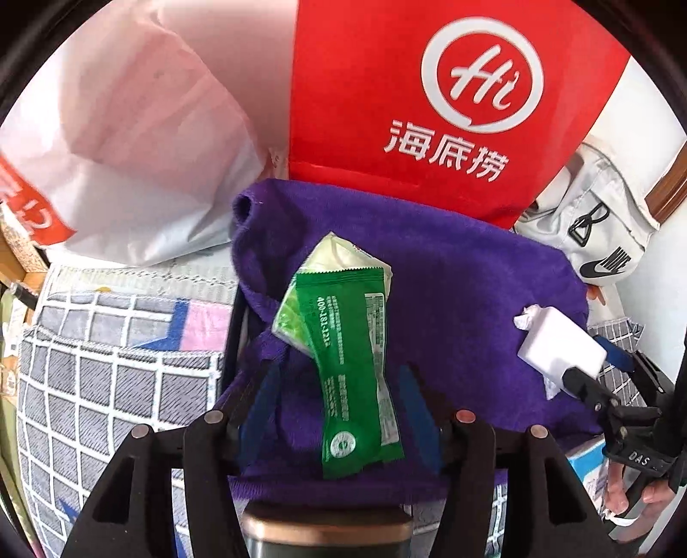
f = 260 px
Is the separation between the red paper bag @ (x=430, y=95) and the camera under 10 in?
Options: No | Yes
Yes
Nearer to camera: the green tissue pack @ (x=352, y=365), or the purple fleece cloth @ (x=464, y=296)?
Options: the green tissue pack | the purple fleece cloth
the green tissue pack
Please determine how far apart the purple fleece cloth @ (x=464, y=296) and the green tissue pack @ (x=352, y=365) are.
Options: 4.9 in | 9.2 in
4.9 in
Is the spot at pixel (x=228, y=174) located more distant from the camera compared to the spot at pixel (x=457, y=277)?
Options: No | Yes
No
